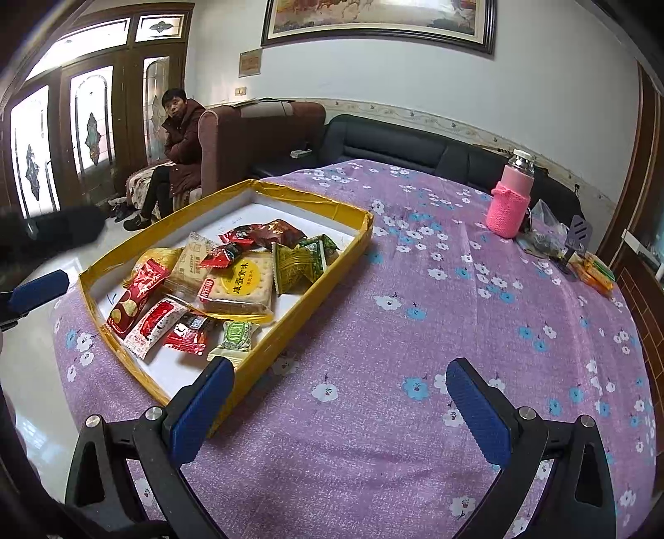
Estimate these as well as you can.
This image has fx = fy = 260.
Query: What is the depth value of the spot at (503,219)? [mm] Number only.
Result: 426
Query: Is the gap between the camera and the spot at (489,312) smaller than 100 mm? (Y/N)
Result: N
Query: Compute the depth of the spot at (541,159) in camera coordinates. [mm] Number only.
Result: 1127
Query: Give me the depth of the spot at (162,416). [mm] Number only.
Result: 60
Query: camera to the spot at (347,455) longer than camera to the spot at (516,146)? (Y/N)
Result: N
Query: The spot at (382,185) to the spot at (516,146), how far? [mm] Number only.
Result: 1393
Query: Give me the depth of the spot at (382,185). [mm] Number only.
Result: 562
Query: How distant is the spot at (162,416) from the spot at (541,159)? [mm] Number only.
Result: 1951
